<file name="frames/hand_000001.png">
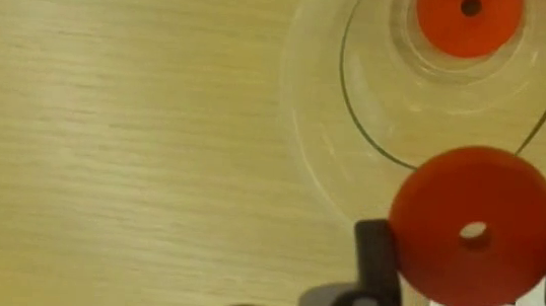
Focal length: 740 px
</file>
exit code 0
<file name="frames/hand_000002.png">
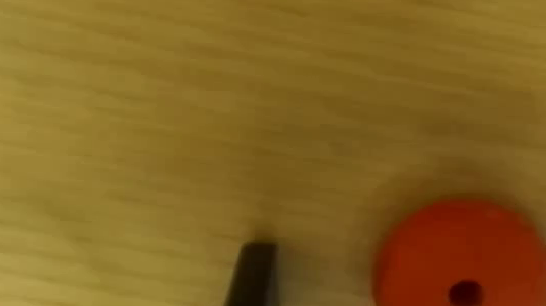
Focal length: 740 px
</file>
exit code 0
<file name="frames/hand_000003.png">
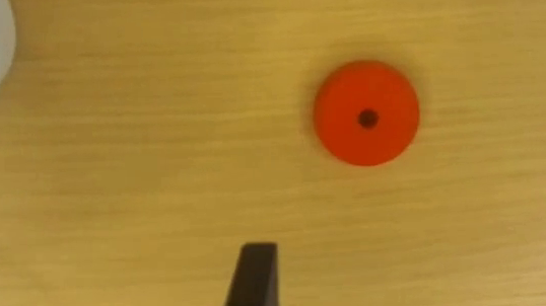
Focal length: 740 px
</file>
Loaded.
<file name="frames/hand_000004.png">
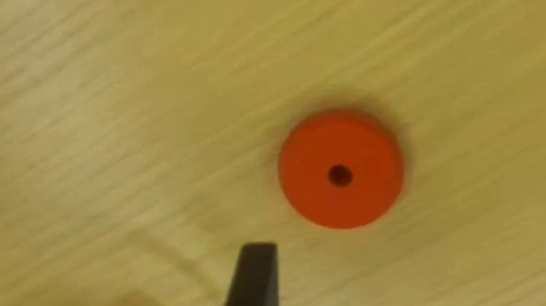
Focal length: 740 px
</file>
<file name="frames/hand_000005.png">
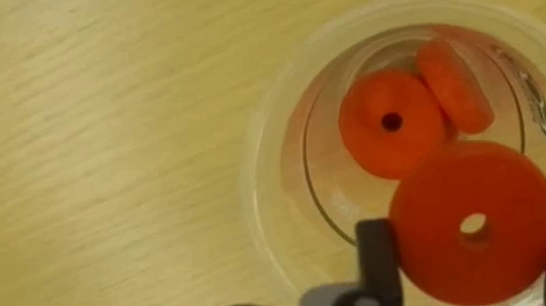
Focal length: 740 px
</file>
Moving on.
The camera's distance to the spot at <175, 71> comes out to 12 in.
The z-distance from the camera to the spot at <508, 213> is 6 in.
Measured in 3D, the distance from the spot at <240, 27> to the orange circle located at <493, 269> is 6 in.
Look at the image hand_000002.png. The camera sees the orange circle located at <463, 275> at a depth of 6 in.
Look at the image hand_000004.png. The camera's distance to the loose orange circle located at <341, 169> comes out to 9 in.
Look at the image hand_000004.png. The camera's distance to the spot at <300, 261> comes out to 10 in.
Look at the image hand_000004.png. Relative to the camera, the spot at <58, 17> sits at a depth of 9 in.
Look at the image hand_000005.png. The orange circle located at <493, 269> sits 6 in from the camera.
